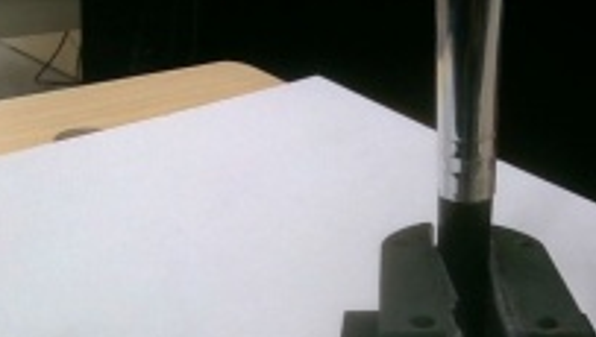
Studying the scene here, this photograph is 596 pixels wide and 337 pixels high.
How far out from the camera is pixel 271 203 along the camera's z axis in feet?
1.372

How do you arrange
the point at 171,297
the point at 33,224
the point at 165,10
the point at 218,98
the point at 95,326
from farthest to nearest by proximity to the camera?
1. the point at 165,10
2. the point at 218,98
3. the point at 33,224
4. the point at 171,297
5. the point at 95,326

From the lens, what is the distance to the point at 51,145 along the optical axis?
0.427 meters

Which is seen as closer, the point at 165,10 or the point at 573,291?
the point at 573,291

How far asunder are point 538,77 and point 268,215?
0.800 meters

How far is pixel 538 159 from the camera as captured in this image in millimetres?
1094

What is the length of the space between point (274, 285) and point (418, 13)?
0.950 m

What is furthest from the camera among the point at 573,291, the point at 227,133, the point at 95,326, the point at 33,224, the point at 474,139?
the point at 227,133

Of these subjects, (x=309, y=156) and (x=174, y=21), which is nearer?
(x=309, y=156)

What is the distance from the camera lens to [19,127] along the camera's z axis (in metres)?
0.482

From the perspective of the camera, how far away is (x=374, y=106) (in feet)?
2.017

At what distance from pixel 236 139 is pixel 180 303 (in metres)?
0.197

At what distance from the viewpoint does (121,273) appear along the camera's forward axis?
0.327 metres

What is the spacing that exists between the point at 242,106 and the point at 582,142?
2.344 feet

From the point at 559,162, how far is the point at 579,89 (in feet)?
0.435

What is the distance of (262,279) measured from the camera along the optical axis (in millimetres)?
345

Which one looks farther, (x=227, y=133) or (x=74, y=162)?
(x=227, y=133)

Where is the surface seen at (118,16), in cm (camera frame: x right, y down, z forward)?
(-36.1, -31.1, 143.3)

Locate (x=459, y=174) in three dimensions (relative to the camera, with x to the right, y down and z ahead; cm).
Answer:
(2.2, 0.1, 8.6)

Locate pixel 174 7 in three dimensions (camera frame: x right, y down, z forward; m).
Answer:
(-0.261, -0.350, 1.503)

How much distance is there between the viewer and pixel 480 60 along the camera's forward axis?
7.9cm

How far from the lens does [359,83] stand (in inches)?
52.09
